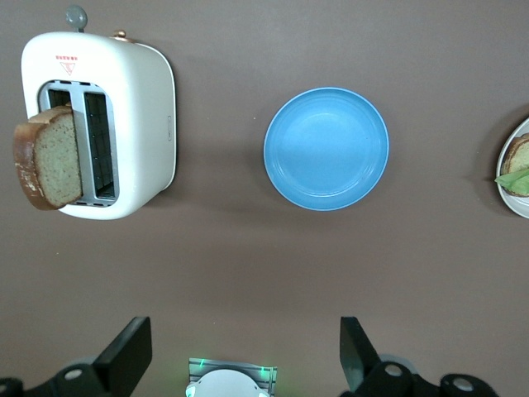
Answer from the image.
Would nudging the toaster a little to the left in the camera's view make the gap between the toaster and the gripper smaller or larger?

larger

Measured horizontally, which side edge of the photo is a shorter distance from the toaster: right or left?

left

